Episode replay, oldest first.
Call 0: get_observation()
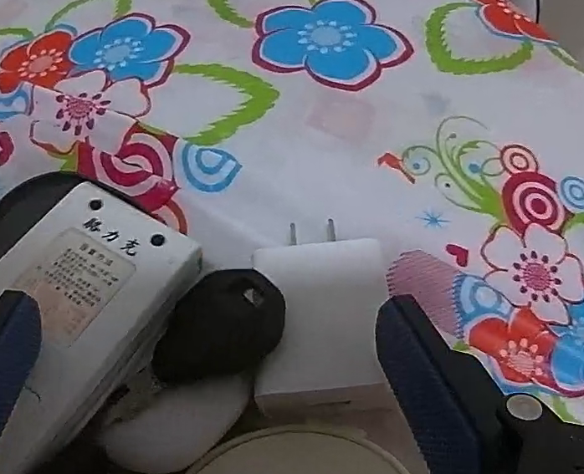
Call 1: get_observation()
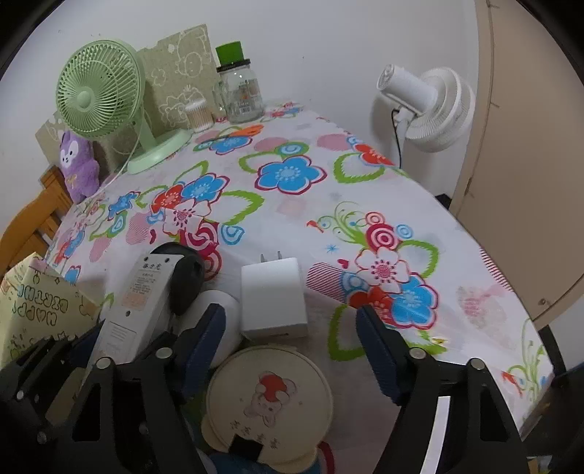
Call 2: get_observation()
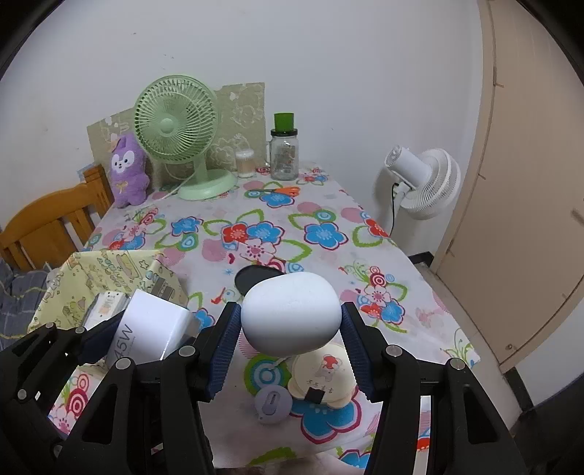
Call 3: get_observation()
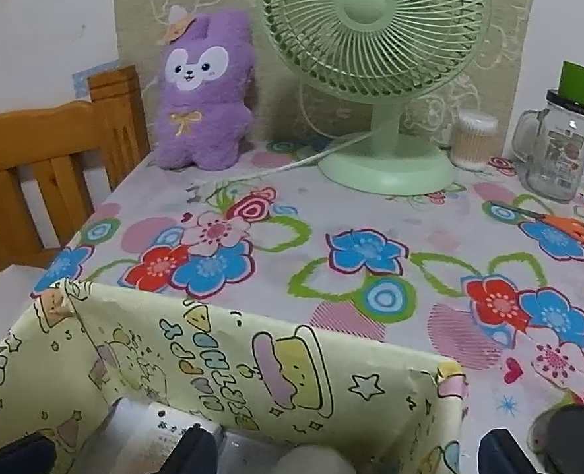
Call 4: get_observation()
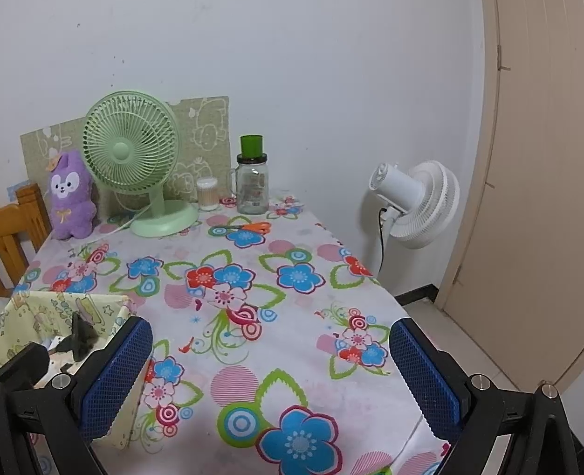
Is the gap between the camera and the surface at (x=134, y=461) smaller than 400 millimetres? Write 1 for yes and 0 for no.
1
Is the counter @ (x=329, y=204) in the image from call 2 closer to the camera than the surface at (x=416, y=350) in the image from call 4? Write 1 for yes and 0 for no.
0
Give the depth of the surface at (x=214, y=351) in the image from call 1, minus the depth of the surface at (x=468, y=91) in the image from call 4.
-809 millimetres
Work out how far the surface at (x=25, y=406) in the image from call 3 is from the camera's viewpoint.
153 millimetres
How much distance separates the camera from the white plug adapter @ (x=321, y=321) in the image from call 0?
139 millimetres
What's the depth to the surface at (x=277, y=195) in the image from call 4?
797 millimetres
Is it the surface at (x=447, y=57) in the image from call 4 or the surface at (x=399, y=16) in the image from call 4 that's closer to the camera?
the surface at (x=399, y=16) in the image from call 4
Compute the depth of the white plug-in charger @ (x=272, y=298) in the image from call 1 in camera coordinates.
128 millimetres
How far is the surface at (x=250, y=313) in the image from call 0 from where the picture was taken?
131 millimetres
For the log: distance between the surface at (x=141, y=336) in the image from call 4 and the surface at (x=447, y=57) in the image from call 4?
1187 millimetres
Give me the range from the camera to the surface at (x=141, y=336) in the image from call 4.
94 millimetres
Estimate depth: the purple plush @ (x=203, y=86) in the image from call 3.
481 millimetres
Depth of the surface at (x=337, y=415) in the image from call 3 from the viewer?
156 millimetres
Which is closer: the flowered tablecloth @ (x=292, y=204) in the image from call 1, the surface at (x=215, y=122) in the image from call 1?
the flowered tablecloth @ (x=292, y=204) in the image from call 1
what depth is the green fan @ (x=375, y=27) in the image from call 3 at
320 millimetres
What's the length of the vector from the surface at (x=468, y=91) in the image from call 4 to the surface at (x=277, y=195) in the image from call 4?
913 millimetres
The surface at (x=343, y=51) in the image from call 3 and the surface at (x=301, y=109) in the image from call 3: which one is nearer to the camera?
the surface at (x=343, y=51) in the image from call 3
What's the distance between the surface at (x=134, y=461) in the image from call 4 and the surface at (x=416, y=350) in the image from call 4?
294 millimetres
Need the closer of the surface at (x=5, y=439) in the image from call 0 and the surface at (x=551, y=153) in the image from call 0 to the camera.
the surface at (x=5, y=439) in the image from call 0
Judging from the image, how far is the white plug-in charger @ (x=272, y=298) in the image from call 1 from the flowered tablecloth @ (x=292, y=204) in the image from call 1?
112 millimetres
